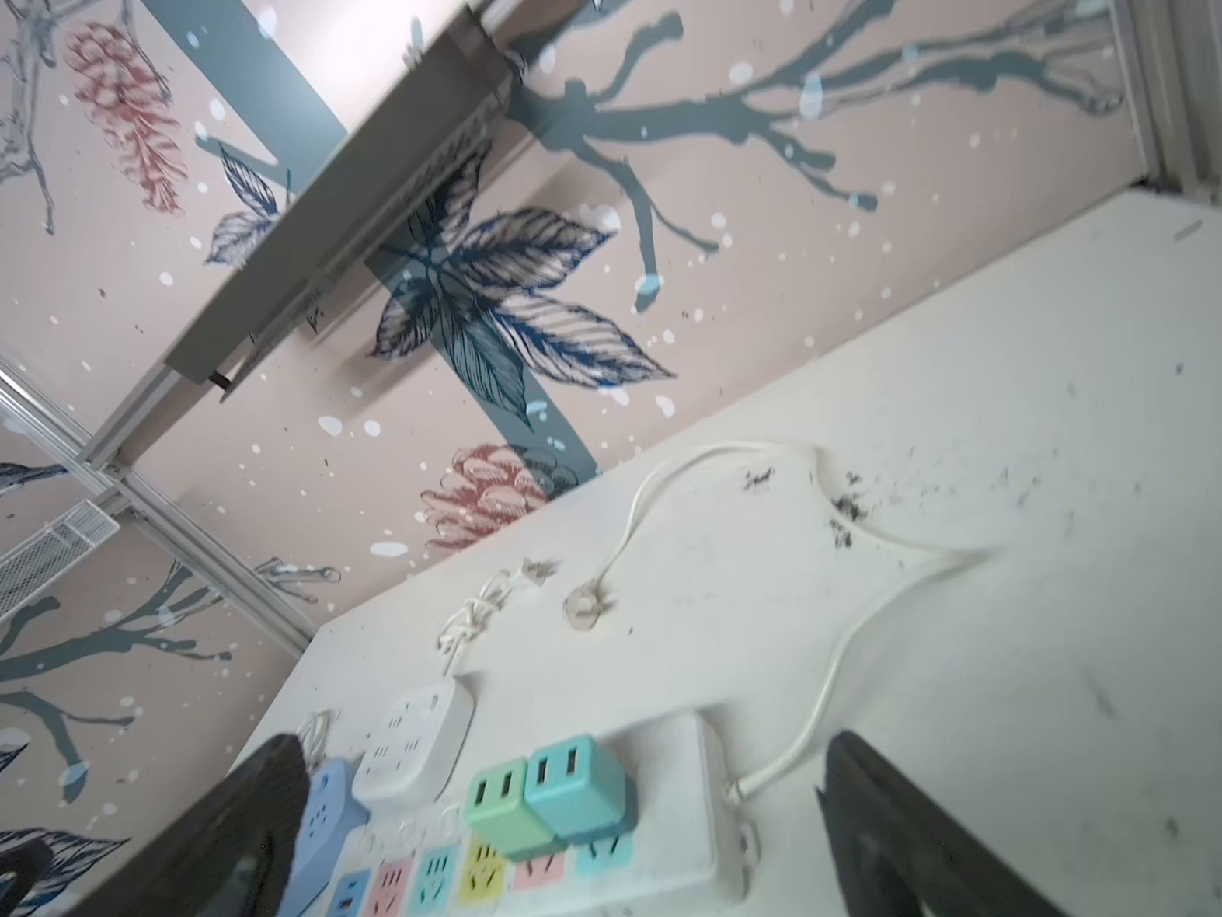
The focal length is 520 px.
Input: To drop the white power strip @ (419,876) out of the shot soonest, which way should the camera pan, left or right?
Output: right
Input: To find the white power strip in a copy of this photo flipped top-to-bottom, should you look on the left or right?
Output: left
